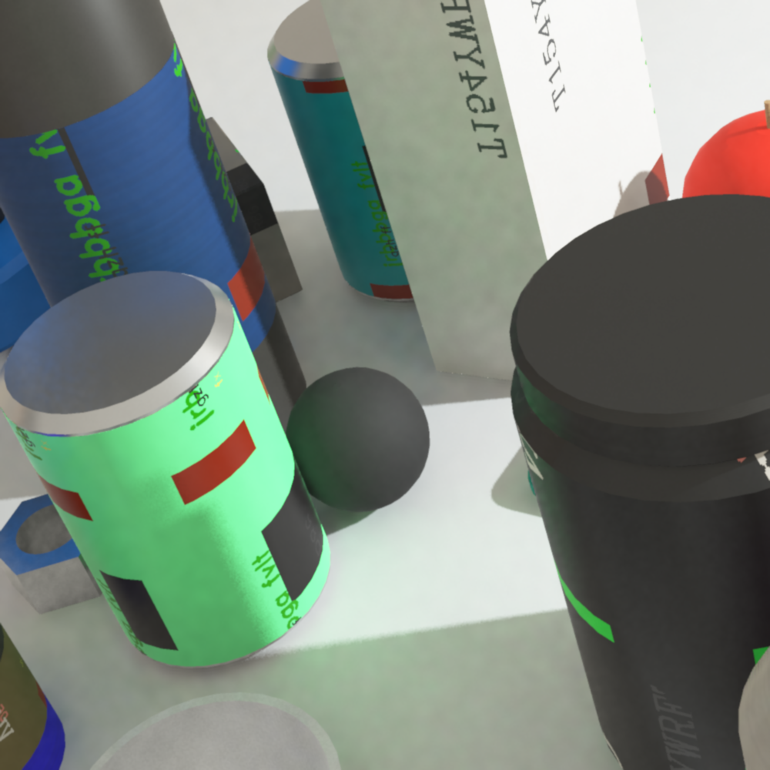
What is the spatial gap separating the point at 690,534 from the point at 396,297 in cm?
30.1

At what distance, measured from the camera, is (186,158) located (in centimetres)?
50.8

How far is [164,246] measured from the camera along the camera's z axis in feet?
1.681

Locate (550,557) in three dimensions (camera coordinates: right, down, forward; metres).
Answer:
(0.053, 0.055, 0.494)

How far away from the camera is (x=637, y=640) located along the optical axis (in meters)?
0.363

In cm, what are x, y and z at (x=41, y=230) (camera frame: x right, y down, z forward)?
(-11.3, -5.1, 50.7)

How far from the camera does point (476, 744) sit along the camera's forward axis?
445mm

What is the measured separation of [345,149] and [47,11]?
146 millimetres

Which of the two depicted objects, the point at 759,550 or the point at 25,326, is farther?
the point at 25,326

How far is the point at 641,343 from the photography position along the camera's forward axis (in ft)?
1.100

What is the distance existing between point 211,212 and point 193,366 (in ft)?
0.337

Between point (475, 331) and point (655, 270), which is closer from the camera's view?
point (655, 270)

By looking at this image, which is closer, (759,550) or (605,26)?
(759,550)

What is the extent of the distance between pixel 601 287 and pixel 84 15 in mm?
199

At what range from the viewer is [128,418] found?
16.84 inches

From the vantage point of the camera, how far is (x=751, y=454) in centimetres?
31.9

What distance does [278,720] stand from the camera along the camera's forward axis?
0.441 m

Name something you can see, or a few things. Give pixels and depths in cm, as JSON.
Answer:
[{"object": "ball", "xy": [358, 439], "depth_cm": 50.0}]
